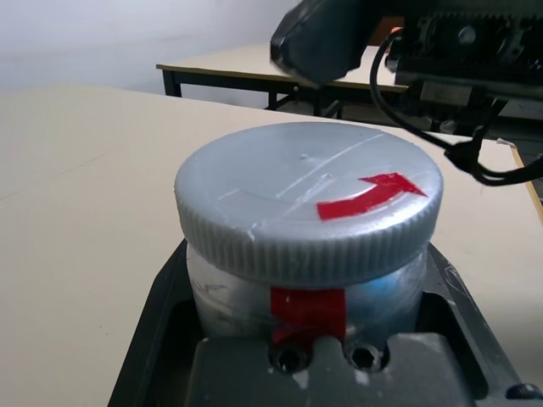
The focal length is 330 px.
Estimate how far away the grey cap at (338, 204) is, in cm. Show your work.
True size: about 5.2 cm
Edge pixels: (177, 204), (439, 204)
Apparent size = 439 - 177 = 262 px
Depth = focal length * true size / apparent size = 330 * 5.2 / 262 = 6.5 cm
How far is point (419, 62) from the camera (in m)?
0.147
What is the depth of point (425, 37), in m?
0.143
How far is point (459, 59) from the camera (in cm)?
13.9
